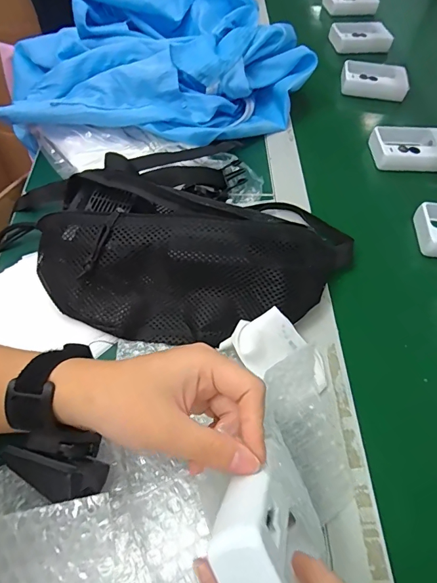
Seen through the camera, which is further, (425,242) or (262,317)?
(425,242)

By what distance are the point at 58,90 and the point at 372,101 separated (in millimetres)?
463

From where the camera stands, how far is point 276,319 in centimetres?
33.6

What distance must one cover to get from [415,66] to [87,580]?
1.109 metres

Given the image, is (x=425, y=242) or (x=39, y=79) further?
(x=39, y=79)

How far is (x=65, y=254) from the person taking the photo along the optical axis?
38.4cm

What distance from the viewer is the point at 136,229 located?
34.9 centimetres

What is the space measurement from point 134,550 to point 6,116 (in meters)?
0.474

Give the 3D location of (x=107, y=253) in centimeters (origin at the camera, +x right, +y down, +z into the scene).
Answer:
(-9.7, -3.3, 34.4)

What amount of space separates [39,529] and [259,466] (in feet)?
0.441

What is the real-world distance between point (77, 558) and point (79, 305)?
7.52 inches

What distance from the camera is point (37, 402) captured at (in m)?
0.237

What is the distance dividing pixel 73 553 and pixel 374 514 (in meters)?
0.207

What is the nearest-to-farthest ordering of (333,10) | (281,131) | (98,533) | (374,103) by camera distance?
(98,533) < (281,131) < (374,103) < (333,10)

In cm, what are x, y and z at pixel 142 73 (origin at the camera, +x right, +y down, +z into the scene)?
(-9.5, -27.3, 48.5)

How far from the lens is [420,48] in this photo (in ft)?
2.955

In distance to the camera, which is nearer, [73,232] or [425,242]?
[73,232]

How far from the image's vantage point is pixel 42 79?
0.502 meters

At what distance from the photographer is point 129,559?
0.236 m

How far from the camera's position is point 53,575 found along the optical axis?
22.2cm

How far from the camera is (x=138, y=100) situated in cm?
48.5

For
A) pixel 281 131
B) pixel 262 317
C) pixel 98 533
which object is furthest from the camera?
pixel 281 131

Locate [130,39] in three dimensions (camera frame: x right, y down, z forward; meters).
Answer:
(-0.116, -0.332, 0.511)
